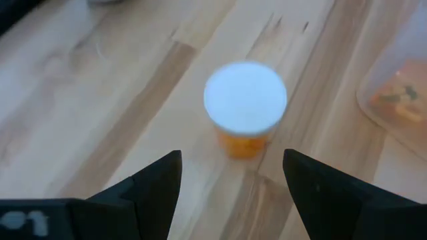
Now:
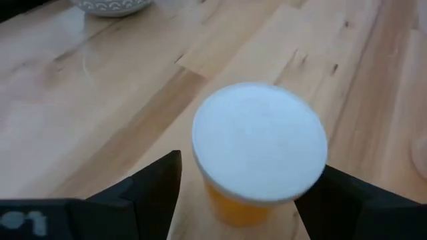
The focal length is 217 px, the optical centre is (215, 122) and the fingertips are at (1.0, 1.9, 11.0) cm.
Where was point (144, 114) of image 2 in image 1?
[150, 86]
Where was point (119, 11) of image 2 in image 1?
out of view
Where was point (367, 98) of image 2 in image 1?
[330, 50]
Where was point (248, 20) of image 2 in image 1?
out of view
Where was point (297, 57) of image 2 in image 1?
[273, 19]
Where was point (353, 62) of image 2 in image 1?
[323, 17]
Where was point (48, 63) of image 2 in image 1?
[70, 51]
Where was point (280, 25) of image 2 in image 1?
out of view
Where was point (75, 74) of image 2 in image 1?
[93, 58]
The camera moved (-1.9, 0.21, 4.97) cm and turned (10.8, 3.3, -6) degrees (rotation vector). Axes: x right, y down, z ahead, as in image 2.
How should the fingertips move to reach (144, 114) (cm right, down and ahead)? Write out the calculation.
Match in image 1: (150, 86)
Lens distortion: small
With the camera's turn undone = (150, 86) rotated by (-10.8, -3.3, 6) degrees = (139, 120)
Disparity in y = 120 − 114 = 6 px, too small to triangulate
Estimated depth ≈ 16.2 cm
Right of the camera = (x − centre x) × depth / focal length = (144 − 215) × 16.2 / 217 = -5.3 cm
Down from the camera = (y − centre y) × depth / focal length = (114 − 122) × 16.2 / 217 = -0.6 cm
From the fingertips = (right, down, depth) − fingertips = (-5.3, -0.6, 16.2) − (1.0, 1.9, 11.0) = (-6.3, -2.5, 5.2) cm
Would closing now pinch that exact spot? no
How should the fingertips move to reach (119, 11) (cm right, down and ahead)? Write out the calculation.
Match in image 1: out of view, so can't triangulate
Estimated depth ≈ 21.9 cm
Right of the camera ≈ -9.8 cm
Down from the camera ≈ -11.4 cm
From the fingertips = (right, down, depth) − fingertips = (-9.8, -11.4, 21.9) − (1.0, 1.9, 11.0) = (-10.8, -13.3, 10.9) cm
Would closing now pinch that exact spot? no
